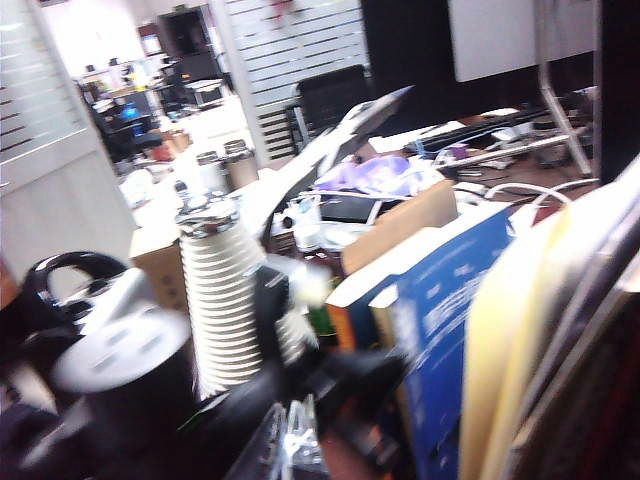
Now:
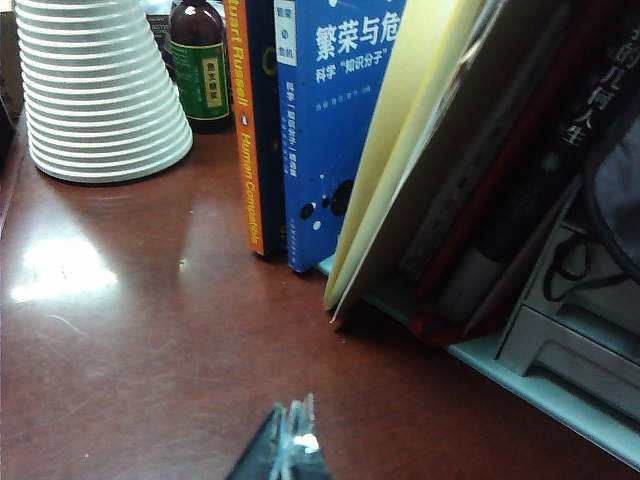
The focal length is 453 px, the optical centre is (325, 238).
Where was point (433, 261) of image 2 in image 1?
out of view
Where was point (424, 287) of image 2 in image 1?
out of view
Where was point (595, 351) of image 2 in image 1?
out of view
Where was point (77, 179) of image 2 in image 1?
hidden
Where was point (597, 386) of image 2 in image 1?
out of view
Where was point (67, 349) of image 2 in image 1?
out of view
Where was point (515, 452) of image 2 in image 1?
out of view
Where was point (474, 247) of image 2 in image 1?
out of view
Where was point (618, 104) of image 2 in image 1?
out of view
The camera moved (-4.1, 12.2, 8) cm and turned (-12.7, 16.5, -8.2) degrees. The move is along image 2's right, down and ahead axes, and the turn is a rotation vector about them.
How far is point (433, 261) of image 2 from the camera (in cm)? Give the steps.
Same point in image 1: out of view, so can't triangulate
Depth by eye: about 32.1 cm
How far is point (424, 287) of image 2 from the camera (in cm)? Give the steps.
Same point in image 1: out of view, so can't triangulate
Depth by eye: about 33.9 cm
